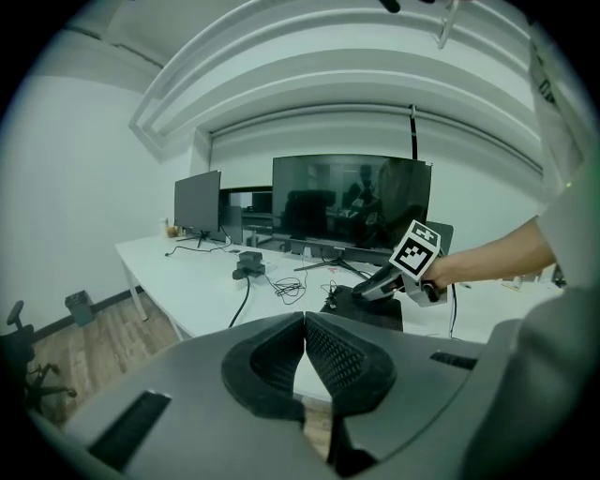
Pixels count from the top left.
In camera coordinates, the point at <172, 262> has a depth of 21.2 inches.
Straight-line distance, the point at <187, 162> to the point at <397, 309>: 71.4 inches.
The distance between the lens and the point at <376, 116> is 27.8 inches.
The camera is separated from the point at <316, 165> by 19.9 inches.
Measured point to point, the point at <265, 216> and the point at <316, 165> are 29.6 inches apart.
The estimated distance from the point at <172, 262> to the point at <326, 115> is 51.6 inches.
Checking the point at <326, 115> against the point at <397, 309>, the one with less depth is the point at <397, 309>.
